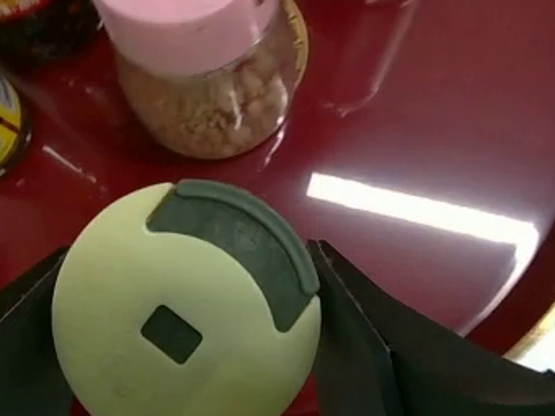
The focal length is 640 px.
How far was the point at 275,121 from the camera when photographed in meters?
0.230

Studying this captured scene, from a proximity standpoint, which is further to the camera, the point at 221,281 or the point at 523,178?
the point at 523,178

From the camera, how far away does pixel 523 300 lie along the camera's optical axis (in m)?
0.226

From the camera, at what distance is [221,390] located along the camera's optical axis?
0.114m

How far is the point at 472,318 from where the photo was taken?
23.3 cm

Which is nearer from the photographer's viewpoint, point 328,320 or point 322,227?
point 328,320

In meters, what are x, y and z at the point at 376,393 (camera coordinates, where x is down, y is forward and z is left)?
(0.023, 0.083, -0.012)

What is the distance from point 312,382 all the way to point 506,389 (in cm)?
16.8

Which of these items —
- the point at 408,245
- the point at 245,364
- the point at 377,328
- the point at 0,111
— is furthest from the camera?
the point at 408,245

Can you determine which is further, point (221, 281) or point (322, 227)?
point (322, 227)

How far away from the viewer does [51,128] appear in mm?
243

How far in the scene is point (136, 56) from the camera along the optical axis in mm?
160

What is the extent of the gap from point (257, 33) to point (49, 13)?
0.300 ft

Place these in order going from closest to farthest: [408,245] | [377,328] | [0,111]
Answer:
[377,328]
[0,111]
[408,245]

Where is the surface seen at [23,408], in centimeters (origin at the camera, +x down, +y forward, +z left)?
(3.1, 9.7, 3.9)

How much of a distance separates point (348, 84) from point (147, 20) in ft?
0.400

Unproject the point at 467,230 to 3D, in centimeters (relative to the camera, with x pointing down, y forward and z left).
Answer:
(0.8, 23.9, -6.8)

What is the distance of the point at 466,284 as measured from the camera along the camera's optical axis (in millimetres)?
236

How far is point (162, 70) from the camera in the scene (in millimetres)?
165

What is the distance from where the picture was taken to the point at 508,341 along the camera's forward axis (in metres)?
0.217

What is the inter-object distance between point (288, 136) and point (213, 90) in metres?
0.067

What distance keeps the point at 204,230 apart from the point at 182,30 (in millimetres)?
52

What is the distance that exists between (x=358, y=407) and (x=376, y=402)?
13mm
